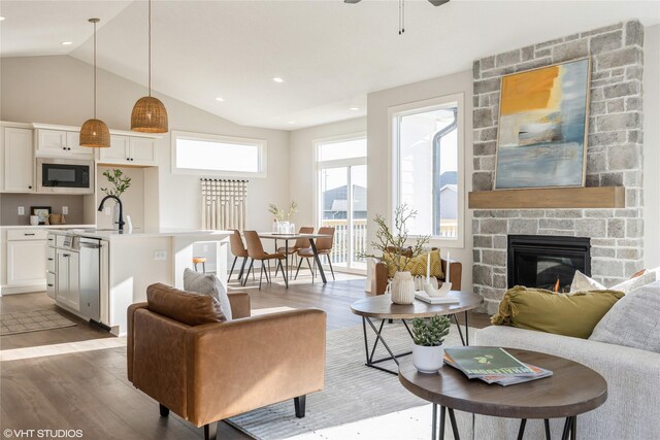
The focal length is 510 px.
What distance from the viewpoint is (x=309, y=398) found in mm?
3150

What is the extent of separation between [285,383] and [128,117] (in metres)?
6.99

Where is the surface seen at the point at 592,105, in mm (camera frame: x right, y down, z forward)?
(2456, -1071, 4793)

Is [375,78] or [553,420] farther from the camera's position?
[375,78]

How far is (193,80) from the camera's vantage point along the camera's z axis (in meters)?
7.94

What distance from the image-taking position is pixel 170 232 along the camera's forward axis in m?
5.06

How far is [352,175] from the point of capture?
9273 millimetres

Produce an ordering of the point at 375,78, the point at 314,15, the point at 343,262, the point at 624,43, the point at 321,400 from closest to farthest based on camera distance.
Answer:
the point at 321,400
the point at 624,43
the point at 314,15
the point at 375,78
the point at 343,262

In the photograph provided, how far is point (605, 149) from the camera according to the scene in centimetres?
471

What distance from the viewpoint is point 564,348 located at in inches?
76.3

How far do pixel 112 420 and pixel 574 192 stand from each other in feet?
13.8

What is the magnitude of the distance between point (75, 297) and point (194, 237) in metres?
1.49

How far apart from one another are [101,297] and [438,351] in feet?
13.0

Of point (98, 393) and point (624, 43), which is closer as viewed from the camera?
point (98, 393)

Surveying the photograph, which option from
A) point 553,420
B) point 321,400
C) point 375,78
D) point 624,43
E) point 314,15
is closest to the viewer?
point 553,420

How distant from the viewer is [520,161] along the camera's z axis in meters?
5.29

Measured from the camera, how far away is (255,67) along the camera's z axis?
703cm

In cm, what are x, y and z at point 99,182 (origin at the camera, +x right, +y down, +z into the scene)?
(-373, -60, 828)

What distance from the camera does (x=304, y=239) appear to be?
855 centimetres

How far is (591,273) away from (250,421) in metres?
3.59

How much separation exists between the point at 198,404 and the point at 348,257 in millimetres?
7107

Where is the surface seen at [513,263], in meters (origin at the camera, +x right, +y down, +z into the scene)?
(1.94, 0.46, 5.44)

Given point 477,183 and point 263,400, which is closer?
point 263,400
